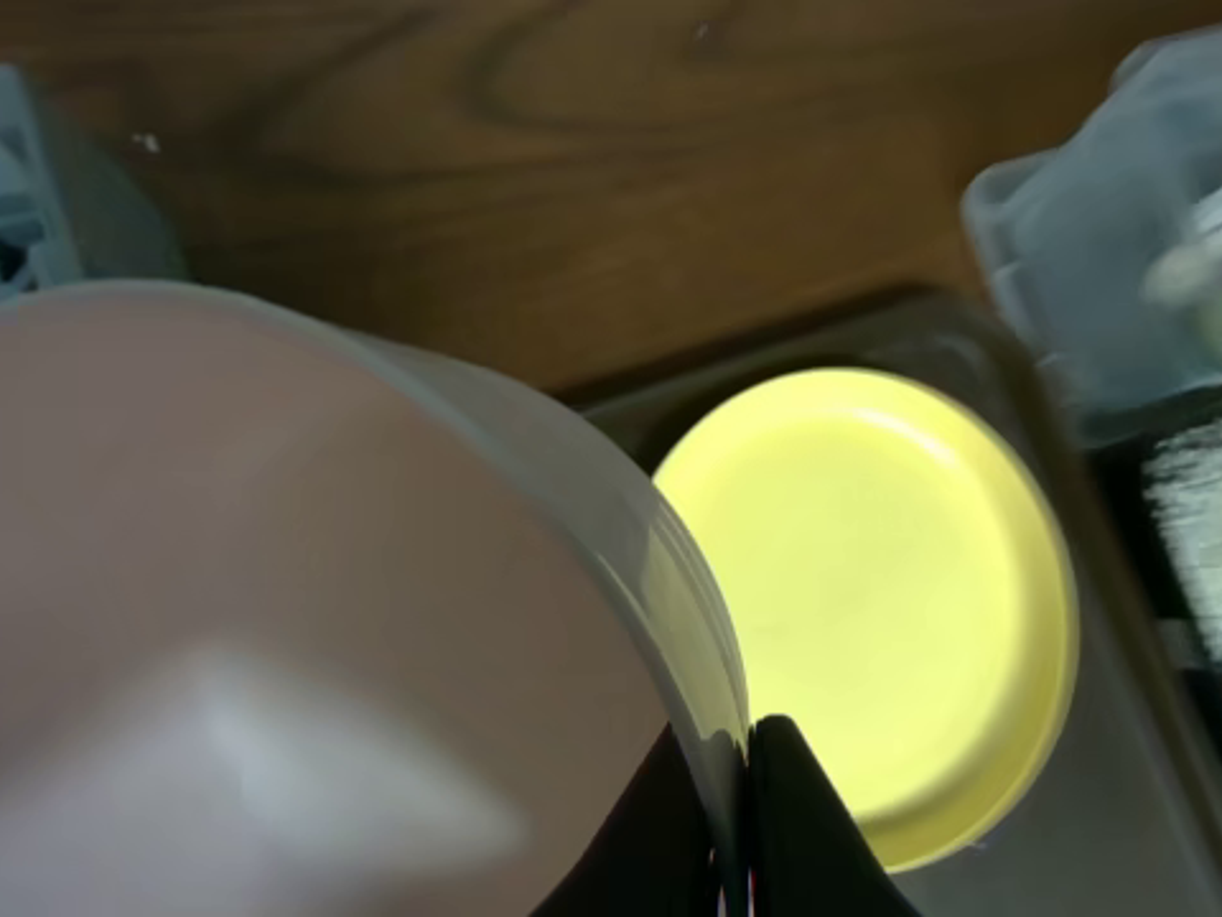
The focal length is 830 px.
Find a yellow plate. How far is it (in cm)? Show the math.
Pixel: (859, 500)
Edges: (803, 373), (990, 827)
Apparent size = √((990 - 803)² + (827 - 373)²) = 491 px
Real size ≈ 18.6 cm
Depth = focal length · real size / apparent size = 830 · 18.6 / 491 = 31.4 cm
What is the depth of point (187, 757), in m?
0.128
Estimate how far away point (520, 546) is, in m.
0.126
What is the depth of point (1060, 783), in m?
0.344
